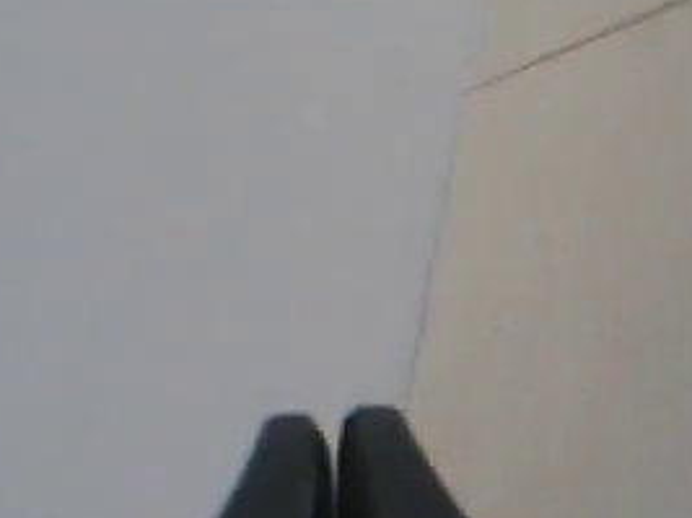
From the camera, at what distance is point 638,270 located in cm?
51.5

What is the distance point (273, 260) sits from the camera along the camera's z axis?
1.960 feet

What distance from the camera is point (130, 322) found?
1.821 feet

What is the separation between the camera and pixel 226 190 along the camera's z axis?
585 millimetres

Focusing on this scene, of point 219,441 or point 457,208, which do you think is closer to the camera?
point 219,441

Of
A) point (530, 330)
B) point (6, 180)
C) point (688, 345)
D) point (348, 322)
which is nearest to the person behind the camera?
point (688, 345)

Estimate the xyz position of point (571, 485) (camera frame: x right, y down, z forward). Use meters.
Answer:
(0.087, 0.088, 0.507)

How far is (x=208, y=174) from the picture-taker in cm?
58.0

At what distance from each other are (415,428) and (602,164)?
162 millimetres

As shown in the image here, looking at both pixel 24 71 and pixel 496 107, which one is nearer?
pixel 24 71

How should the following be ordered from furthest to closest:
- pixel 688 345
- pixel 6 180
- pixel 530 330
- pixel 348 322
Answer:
pixel 348 322
pixel 530 330
pixel 6 180
pixel 688 345

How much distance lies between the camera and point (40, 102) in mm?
536

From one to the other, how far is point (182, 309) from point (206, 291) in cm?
1.4

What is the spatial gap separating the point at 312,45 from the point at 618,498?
0.26 meters

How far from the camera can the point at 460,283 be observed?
638mm

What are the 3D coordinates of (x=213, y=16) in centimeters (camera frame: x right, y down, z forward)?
(-6.1, -11.3, 58.5)

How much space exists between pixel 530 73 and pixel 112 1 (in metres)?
0.22

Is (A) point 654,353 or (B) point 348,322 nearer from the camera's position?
(A) point 654,353

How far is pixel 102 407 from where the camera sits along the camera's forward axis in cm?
54.7

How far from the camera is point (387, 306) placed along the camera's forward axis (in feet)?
2.07

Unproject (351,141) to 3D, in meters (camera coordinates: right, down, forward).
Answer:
(0.003, -0.058, 0.625)

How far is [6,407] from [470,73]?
0.977 feet
